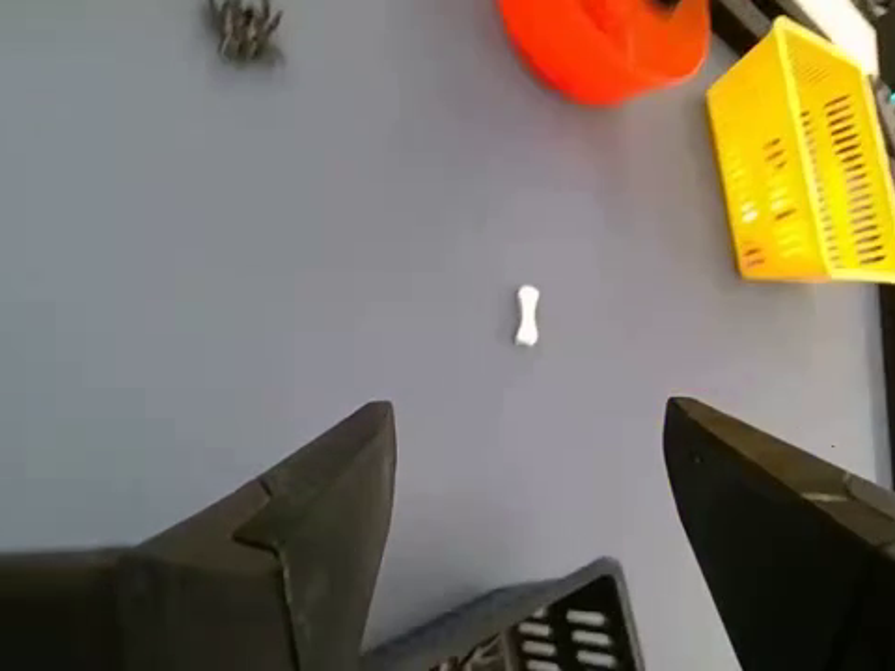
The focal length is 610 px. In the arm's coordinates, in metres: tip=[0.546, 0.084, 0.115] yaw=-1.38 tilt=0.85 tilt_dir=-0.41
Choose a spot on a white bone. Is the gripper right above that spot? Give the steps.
White bone: pixel (528, 315)
Where the gripper would land: (315, 478)
Gap right in the picture ≈ 0.085 m
Gap up in the picture ≈ 0.070 m
Picture right, in the arm's axes = (cos(yaw), sin(yaw)) = (cos(-1.38), sin(-1.38)) = (0.190, -0.982)
Picture up, in the arm's axes = (-sin(yaw), cos(yaw)) = (0.982, 0.190)
Move = gap right × picture right + gap up × picture up = 0.085 × (0.190, -0.982) + 0.070 × (0.982, 0.190) = (0.085, -0.070) m
Goal = tip + move = (0.546, 0.084) + (0.085, -0.070) = (0.631, 0.014) m
Distance to move = √(0.085² + (-0.070)²) = 0.110 m
Lined up (within 0.02 m)? 0.110 ≥ 0.02, so no
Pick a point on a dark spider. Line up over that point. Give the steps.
Dark spider: pixel (247, 28)
Where the gripper would land: (315, 478)
Gap right in the picture ≈ -0.042 m
Gap up in the picture ≈ 0.150 m
Picture right, in the arm's axes = (cos(yaw), sin(yaw)) = (cos(-1.38), sin(-1.38)) = (0.190, -0.982)
Picture up, in the arm's axes = (-sin(yaw), cos(yaw)) = (0.982, 0.190)
Move = gap right × picture right + gap up × picture up = -0.042 × (0.190, -0.982) + 0.150 × (0.982, 0.190) = (0.139, 0.070) m
Goal = tip + move = (0.546, 0.084) + (0.139, 0.070) = (0.685, 0.154) m
Distance to move = √(0.139² + 0.070²) = 0.156 m
Already lined up (within 0.02 m)? 0.156 ≥ 0.02, so no
